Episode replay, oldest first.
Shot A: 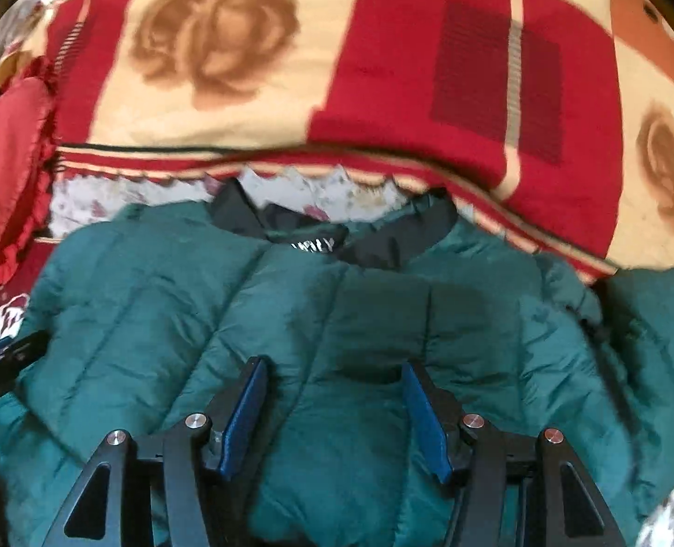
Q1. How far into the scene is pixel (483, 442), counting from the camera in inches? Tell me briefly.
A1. It's roughly 2.4 inches from the lens.

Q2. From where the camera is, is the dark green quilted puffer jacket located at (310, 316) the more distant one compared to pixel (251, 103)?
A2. No

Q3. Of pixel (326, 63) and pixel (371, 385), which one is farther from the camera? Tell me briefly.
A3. Pixel (326, 63) is further away.

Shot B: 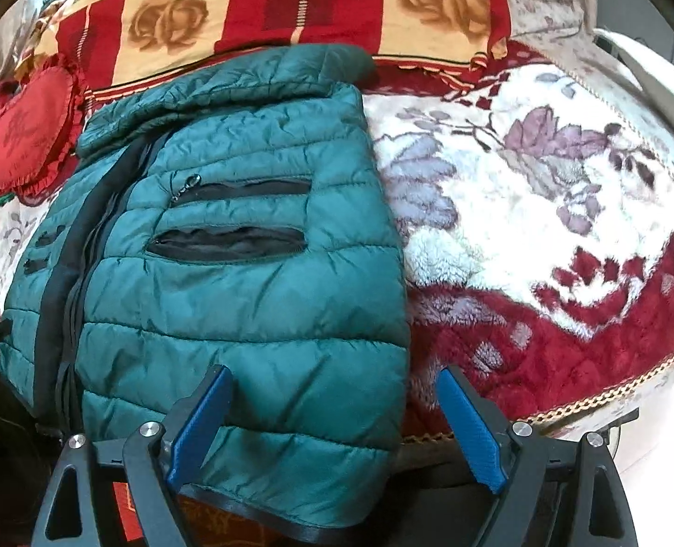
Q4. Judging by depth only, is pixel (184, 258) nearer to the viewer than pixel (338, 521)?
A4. No

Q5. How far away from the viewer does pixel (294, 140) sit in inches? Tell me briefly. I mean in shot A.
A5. Close to 7.2 inches.

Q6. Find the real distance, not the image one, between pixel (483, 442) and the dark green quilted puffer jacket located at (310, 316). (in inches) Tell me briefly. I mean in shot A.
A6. They're about 3.4 inches apart.

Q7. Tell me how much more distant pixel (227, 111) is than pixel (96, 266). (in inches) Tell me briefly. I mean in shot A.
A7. by 1.9 inches

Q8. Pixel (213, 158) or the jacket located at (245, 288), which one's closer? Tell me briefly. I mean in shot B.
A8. Closer: the jacket located at (245, 288)

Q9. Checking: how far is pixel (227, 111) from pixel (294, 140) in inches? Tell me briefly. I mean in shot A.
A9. About 2.7 inches apart.

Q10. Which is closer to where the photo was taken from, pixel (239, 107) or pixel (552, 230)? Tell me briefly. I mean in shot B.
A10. Going with pixel (552, 230).

